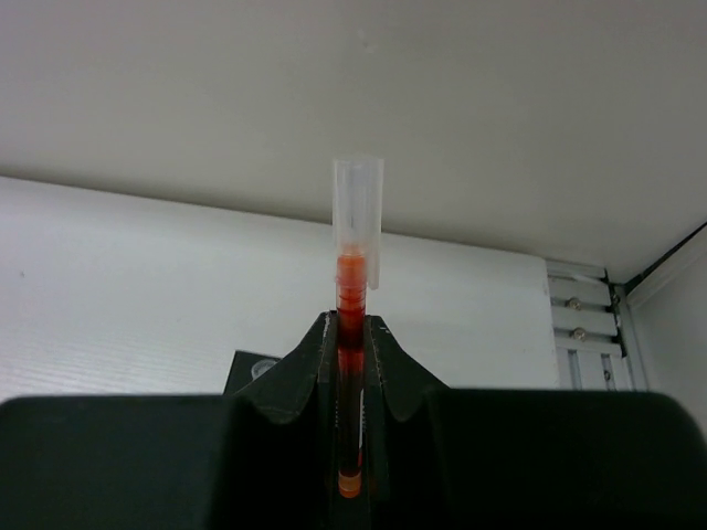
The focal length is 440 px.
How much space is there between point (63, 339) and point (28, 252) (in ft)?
0.292

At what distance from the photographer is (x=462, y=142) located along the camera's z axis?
0.301 m

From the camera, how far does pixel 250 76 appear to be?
273mm

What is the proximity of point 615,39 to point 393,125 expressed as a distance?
0.132 metres

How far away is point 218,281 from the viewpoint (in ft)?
1.168

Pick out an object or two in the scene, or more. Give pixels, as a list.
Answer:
- clear cap (356, 204)

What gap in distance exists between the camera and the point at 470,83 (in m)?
0.260

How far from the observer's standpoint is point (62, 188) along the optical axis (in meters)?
0.386

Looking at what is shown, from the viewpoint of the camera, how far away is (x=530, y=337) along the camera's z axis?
357mm

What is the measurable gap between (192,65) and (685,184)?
35.1cm

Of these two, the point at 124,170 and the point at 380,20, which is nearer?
the point at 380,20

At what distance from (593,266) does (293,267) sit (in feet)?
0.935

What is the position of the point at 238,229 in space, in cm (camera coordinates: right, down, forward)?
(-9.8, -3.0, 38.2)

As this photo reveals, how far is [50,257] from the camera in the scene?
13.87 inches

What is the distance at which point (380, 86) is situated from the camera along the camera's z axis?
0.269 metres

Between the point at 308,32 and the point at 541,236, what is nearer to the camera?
the point at 308,32

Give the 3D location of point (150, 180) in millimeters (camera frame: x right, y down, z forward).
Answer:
(-171, -71, 373)
